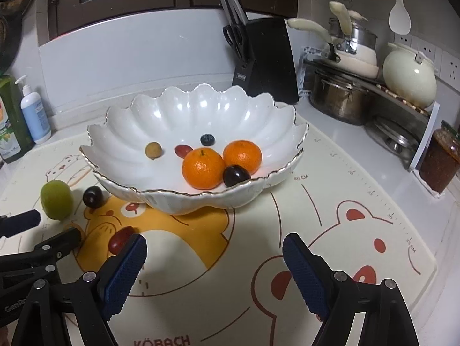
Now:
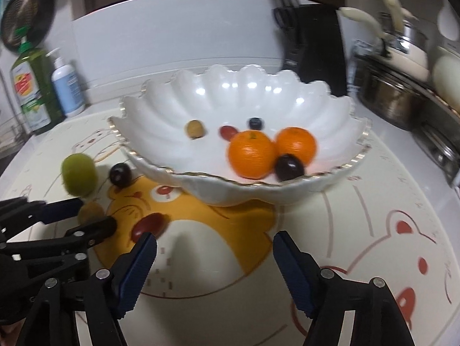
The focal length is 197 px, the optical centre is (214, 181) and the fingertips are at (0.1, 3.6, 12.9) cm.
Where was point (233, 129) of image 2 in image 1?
[187, 147]
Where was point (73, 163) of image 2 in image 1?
[50, 189]
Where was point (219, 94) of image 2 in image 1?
[174, 115]
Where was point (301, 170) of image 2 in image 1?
[246, 178]
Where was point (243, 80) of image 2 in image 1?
[196, 100]
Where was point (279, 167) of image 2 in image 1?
[226, 177]
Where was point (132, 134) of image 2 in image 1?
[100, 160]
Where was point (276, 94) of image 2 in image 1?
[225, 110]
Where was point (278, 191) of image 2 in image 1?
[221, 197]
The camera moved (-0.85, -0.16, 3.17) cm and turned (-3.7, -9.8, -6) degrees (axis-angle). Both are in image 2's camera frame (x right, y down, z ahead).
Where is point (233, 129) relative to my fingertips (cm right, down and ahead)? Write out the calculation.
Match in image 1: (187, 147)
Lens distortion: small
With the camera's turn undone = (187, 147) rotated by (3.7, 9.8, 6) degrees = (225, 133)
Shift in x = 225 - 233 = -8 px, too small to triangulate
Depth ≈ 22.7 cm
Right of the camera = (x - centre x) × depth / focal length = (233 - 214) × 22.7 / 197 = 2.2 cm
Down from the camera = (y - centre y) × depth / focal length = (129 - 181) × 22.7 / 197 = -6.0 cm
Offset = (right, down, depth) - fingertips = (2.2, -6.0, 22.7) - (0.1, 3.6, 12.9) = (2.1, -9.6, 9.8) cm
Would the fingertips close on that exact spot? no
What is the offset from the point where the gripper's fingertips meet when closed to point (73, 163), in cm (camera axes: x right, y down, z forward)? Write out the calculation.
Match in image 1: (50, 189)
Lens distortion: too large to triangulate
Depth ≈ 16.9 cm
Right of the camera ≈ -14.9 cm
Down from the camera ≈ -1.9 cm
Offset = (right, down, depth) - fingertips = (-14.9, -1.9, 16.9) - (0.1, 3.6, 12.9) = (-15.0, -5.5, 4.0) cm
Would the fingertips close on that exact spot? no
